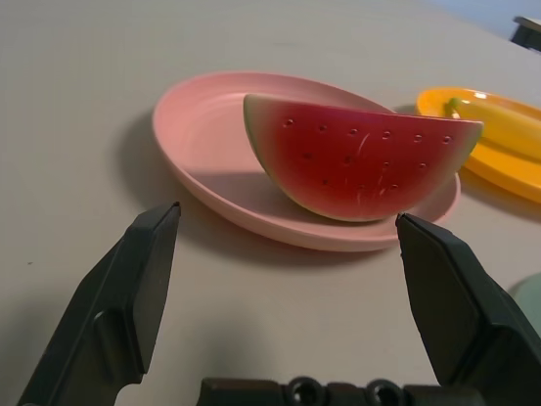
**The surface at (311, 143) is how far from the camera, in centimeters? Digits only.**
19.0

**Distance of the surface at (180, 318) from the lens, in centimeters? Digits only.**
16.7

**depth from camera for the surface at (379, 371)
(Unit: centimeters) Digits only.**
16.1

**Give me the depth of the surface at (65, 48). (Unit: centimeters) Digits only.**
36.7

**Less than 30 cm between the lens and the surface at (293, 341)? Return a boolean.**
True

